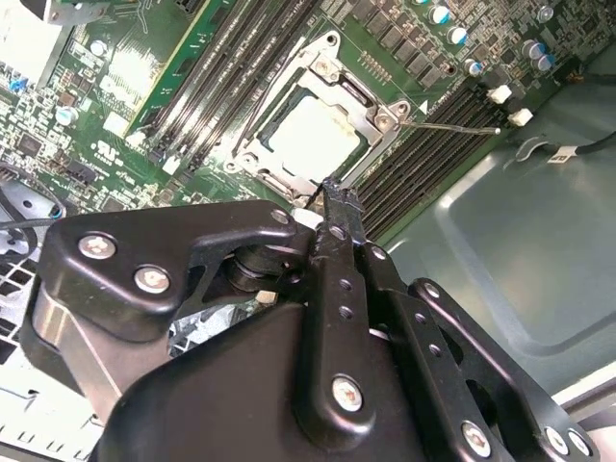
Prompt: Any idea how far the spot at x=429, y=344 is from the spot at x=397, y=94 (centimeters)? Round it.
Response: 17 centimetres.

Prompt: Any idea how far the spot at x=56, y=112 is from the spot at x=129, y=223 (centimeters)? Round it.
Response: 19 centimetres.

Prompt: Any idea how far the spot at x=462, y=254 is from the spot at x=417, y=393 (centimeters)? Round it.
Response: 16 centimetres.

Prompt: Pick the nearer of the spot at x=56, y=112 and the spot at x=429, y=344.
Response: The spot at x=429, y=344.

